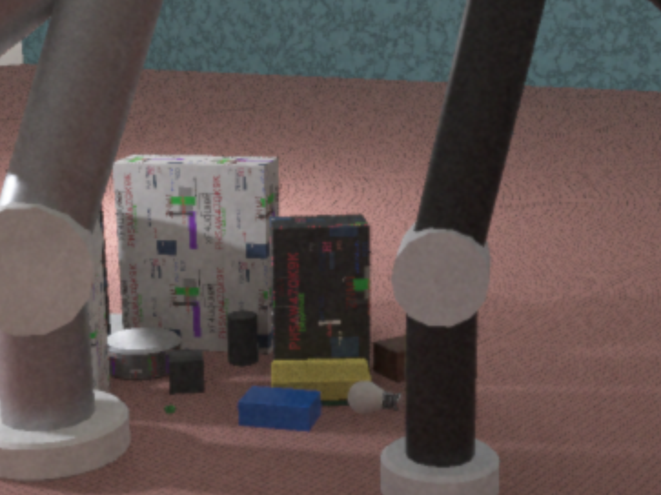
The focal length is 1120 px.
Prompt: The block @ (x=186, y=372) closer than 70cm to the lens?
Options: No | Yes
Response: No

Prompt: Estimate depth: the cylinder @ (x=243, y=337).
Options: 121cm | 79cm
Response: 121cm

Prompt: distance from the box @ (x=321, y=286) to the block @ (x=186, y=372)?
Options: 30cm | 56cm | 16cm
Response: 16cm

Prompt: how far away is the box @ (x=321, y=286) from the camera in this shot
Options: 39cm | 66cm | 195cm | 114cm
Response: 114cm

